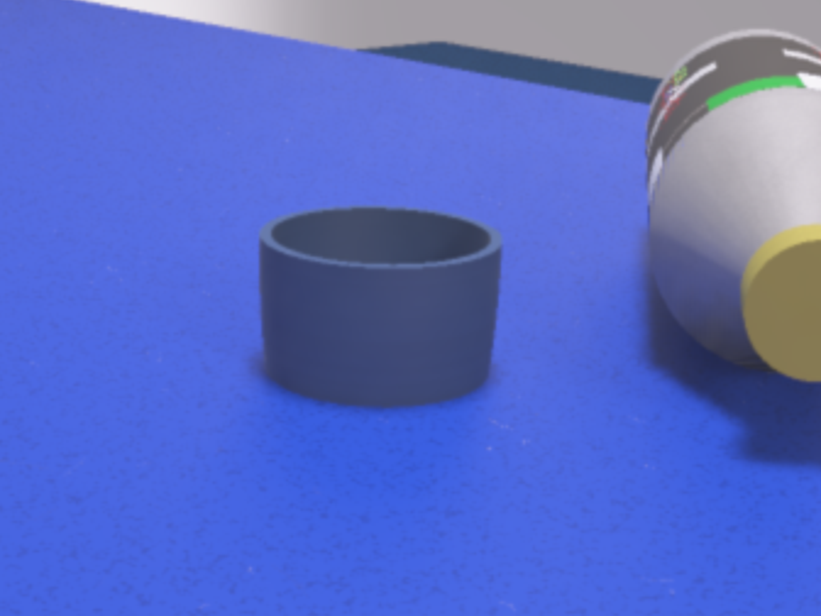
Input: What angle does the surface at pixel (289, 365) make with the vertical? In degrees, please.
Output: Roughly 6°.
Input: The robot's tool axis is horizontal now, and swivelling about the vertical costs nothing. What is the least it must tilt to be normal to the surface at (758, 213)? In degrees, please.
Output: Roughly 41°.
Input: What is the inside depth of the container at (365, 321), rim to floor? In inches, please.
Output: Roughly 1.0 in.
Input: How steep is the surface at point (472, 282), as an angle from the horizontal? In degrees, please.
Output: Roughly 89°.
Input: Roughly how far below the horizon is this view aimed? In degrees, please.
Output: Roughly 17°.
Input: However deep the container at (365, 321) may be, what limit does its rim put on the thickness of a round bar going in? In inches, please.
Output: Roughly 2.0 in.
